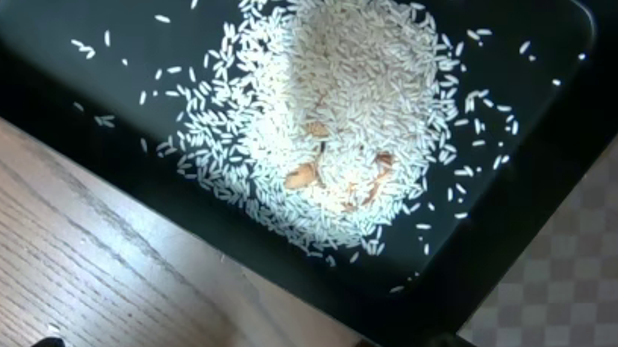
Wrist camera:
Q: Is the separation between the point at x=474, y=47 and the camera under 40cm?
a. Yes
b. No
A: a
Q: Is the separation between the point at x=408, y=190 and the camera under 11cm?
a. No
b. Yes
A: a
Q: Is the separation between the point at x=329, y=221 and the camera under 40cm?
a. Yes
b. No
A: a
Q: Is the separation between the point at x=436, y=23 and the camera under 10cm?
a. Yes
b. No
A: b
